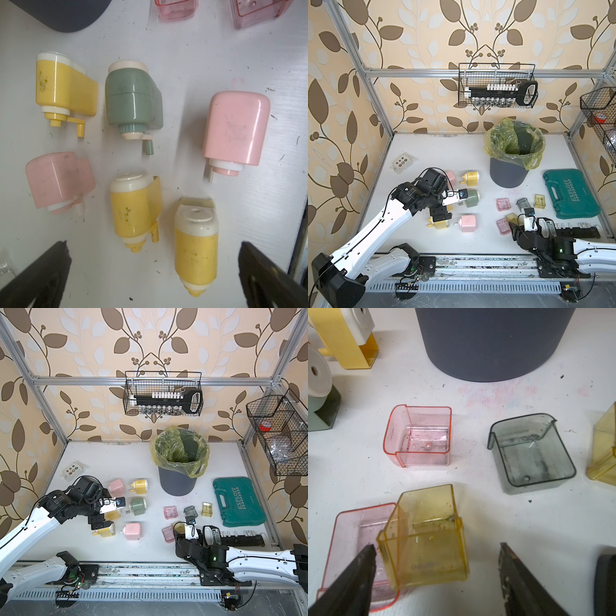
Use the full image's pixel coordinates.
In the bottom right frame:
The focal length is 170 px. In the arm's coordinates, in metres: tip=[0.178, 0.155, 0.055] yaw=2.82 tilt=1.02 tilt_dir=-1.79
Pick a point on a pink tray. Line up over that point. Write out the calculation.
Pink tray: at (349, 529)
Going straight down, the gripper lands at: (448, 562)
Offset right in the picture ≈ -0.091 m
Offset up in the picture ≈ 0.024 m
Picture right, in the arm's axes = (cos(yaw), sin(yaw)) = (cos(2.82), sin(2.82)) = (-0.949, 0.316)
Picture up, in the arm's axes = (-sin(yaw), cos(yaw)) = (-0.316, -0.949)
Move = offset right × picture right + offset up × picture up = -0.091 × (-0.949, 0.316) + 0.024 × (-0.316, -0.949) = (0.079, -0.052) m
Target = tip + move = (0.178, 0.155) + (0.079, -0.052) = (0.257, 0.103) m
Distance to move = √(0.079² + (-0.052)²) = 0.095 m
Lined up before the move (within 0.02 m)? 0.095 ≥ 0.02, so no
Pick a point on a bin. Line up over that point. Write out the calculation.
Bin: at (494, 342)
Going straight down, the gripper lands at: (448, 562)
Offset right in the picture ≈ 0.056 m
Offset up in the picture ≈ 0.182 m
Picture right, in the arm's axes = (cos(yaw), sin(yaw)) = (cos(2.82), sin(2.82)) = (-0.949, 0.316)
Picture up, in the arm's axes = (-sin(yaw), cos(yaw)) = (-0.316, -0.949)
Move = offset right × picture right + offset up × picture up = 0.056 × (-0.949, 0.316) + 0.182 × (-0.316, -0.949) = (-0.111, -0.155) m
Target = tip + move = (0.178, 0.155) + (-0.111, -0.155) = (0.067, 0.000) m
Distance to move = √((-0.111)² + (-0.155)²) = 0.191 m
Lined up before the move (within 0.02 m)? 0.191 ≥ 0.02, so no
